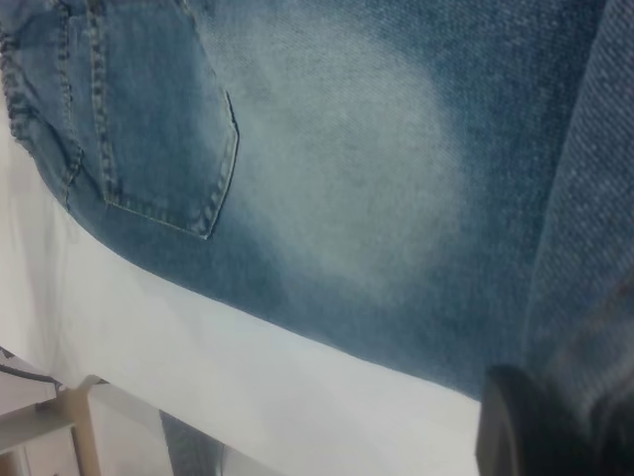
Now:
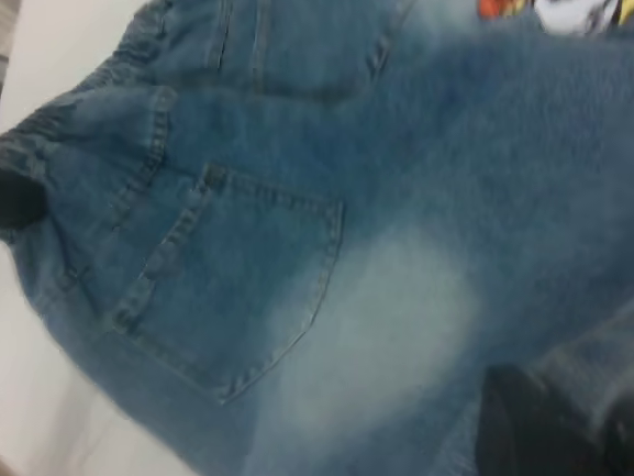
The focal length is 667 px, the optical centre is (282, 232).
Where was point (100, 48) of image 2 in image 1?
out of view
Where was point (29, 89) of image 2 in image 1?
out of view
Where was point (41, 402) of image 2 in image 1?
[21, 296]
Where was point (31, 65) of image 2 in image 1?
out of view
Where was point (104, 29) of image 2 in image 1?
out of view
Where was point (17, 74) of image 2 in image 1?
out of view
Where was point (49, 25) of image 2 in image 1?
out of view
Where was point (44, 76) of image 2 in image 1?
out of view
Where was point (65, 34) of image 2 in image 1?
out of view
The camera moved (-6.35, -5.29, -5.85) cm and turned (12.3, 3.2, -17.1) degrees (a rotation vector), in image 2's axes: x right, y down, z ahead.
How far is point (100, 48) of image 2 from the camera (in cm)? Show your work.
In image 1: out of view, so can't triangulate
Depth: about 71.2 cm
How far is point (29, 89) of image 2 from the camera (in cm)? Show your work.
In image 1: out of view, so can't triangulate
Depth: about 84.0 cm
